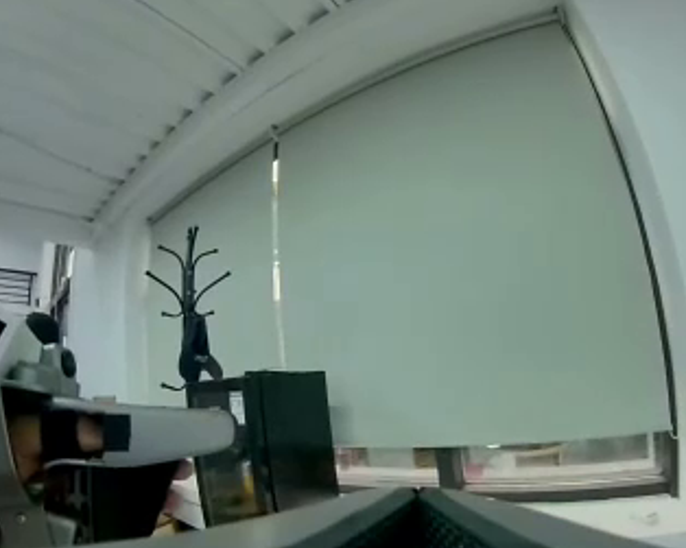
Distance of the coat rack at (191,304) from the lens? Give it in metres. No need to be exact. It's roughly 1.5 m from the lens.
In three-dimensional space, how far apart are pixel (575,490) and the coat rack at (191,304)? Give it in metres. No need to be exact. I get 1.8 m.
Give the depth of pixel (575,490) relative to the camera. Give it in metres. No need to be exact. The camera is 0.9 m from pixel (575,490).
